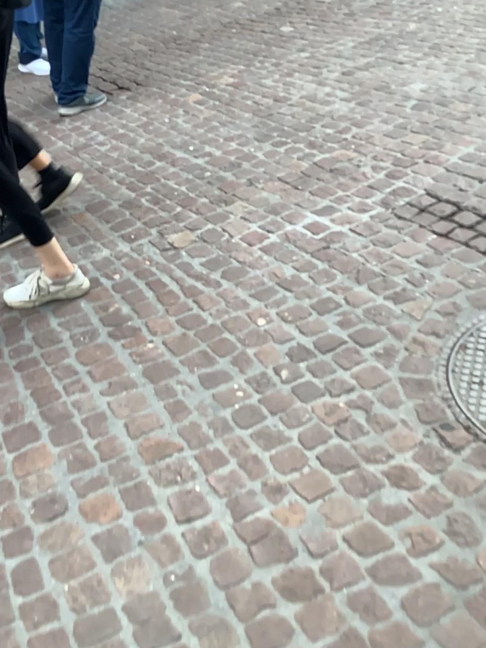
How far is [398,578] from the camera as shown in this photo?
1.74 metres

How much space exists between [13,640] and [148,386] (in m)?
0.84

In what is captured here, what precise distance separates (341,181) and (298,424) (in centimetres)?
152

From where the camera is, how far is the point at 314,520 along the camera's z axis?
1.89 meters

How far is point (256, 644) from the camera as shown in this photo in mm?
1635

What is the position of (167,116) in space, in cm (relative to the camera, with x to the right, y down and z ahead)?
(-40, -111, 429)

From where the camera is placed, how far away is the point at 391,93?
422 centimetres

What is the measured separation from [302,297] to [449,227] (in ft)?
2.26

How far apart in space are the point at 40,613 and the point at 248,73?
371 centimetres

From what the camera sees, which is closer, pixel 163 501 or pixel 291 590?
pixel 291 590

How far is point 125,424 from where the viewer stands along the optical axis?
222 centimetres

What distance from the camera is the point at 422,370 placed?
7.62 ft

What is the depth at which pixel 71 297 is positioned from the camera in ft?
9.05

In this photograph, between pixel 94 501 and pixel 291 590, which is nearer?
pixel 291 590

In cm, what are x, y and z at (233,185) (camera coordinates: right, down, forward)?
(-4, -59, 346)

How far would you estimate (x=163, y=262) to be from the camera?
2.96 m

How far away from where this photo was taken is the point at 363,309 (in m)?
2.59

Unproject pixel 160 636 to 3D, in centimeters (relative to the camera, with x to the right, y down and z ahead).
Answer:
(-17, 62, 166)

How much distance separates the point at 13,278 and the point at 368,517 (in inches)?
62.5

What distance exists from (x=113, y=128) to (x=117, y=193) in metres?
0.87
